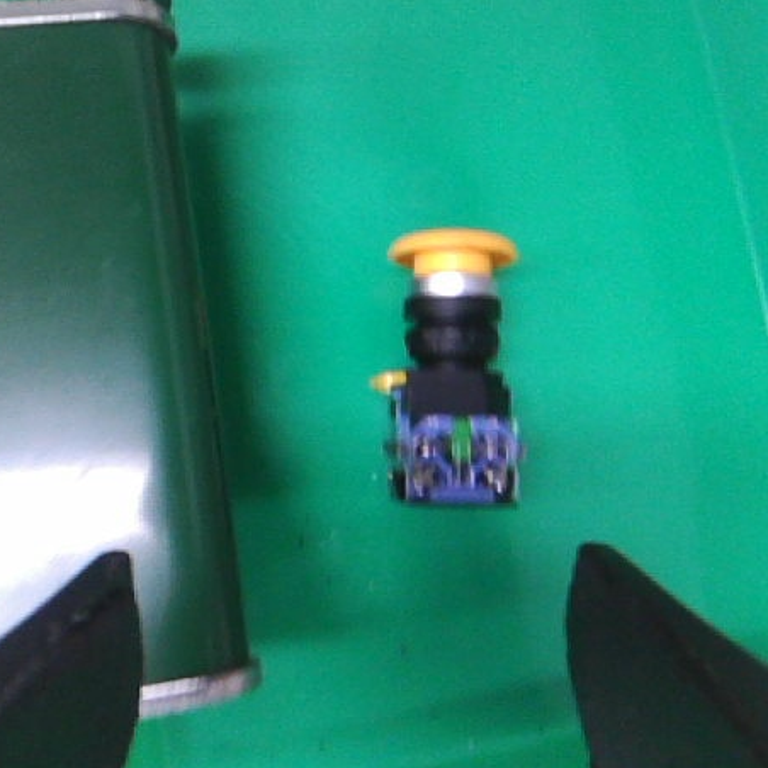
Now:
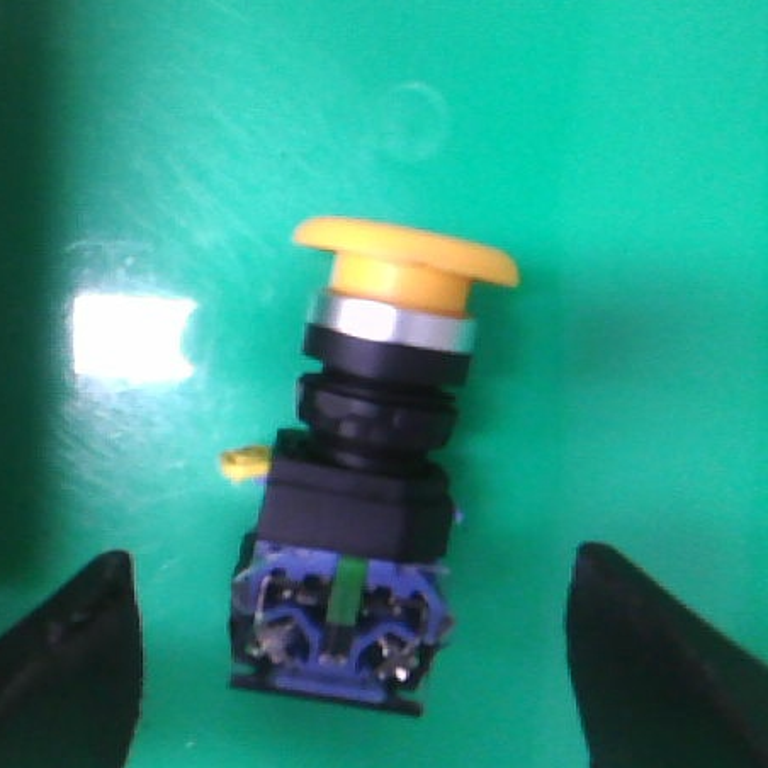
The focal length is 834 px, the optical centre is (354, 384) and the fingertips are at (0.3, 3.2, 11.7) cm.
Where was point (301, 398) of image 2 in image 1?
[409, 344]
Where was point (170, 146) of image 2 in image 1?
[298, 223]
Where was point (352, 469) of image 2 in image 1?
[450, 370]
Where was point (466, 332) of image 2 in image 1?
[497, 286]
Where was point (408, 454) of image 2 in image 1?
[479, 360]
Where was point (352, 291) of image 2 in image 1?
[433, 271]
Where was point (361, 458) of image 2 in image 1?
[454, 364]
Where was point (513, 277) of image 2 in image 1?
[516, 255]
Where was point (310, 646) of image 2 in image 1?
[447, 477]
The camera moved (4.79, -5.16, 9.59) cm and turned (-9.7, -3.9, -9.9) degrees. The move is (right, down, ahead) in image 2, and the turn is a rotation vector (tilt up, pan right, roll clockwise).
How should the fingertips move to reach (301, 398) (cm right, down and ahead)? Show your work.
In image 1: (409, 344)
Lens distortion: small
Corrected for the turn = (409, 344) rotated by (9.7, 3.9, 9.9) degrees = (487, 215)
Parallax in x = 487 - 301 = 186 px
Pixels from centre = 487 - 354 = 133 px
Depth = (focal length * move right - pixels from centre * move ahead) / parallax = (834 * 4.79 - 133 * 9.59) / 186 = (3994.86 - 1275.47) / 186 = 2719.39 / 186 = 14.6 cm
Right of the camera = (x - centre x) * depth / focal length = (301 - 354) * 14.6 / 834 = -0.9 cm
Down from the camera = (y - centre y) * depth / focal length = (398 - 384) * 14.6 / 834 = 0.2 cm
Offset = (right, down, depth) - fingertips = (-0.9, 0.2, 14.6) - (0.3, 3.2, 11.7) = (-1.2, -3.0, 2.9) cm
Between the fingers? no
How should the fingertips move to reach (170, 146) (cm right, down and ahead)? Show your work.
In image 1: (298, 223)
Lens distortion: small
Corrected for the turn = (298, 223) rotated by (9.7, 3.9, 9.9) degrees = (396, 68)
Parallax in x = 396 - 170 = 226 px
Pixels from centre = 396 - 354 = 42 px
Depth = (focal length * move right - pixels from centre * move ahead) / parallax = (834 * 4.79 - 42 * 9.59) / 226 = (3994.86 - 402.78) / 226 = 3592.08 / 226 = 15.9 cm
Right of the camera = (x - centre x) * depth / focal length = (170 - 354) * 15.9 / 834 = -3.5 cm
Down from the camera = (y - centre y) * depth / focal length = (146 - 384) * 15.9 / 834 = -4.5 cm
Offset = (right, down, depth) - fingertips = (-3.5, -4.5, 15.9) - (0.3, 3.2, 11.7) = (-3.8, -7.7, 4.2) cm
Between the fingers? no
